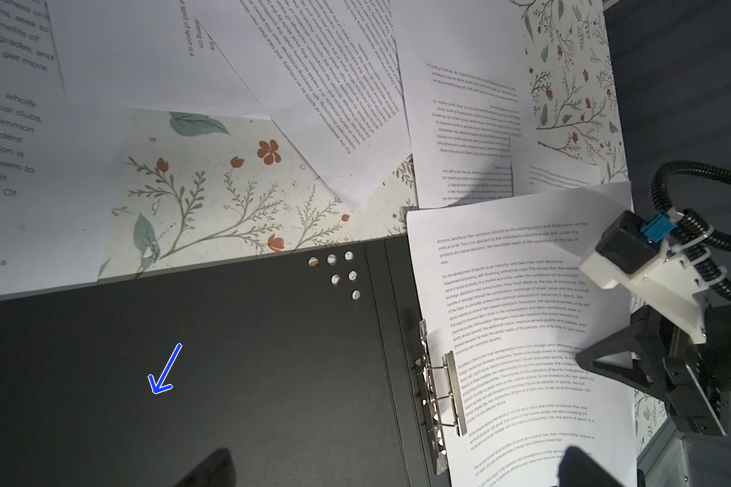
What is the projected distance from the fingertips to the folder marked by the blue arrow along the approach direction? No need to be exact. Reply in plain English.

Around 8 centimetres forward.

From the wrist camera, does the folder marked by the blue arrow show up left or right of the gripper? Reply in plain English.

Going by the photo, left.

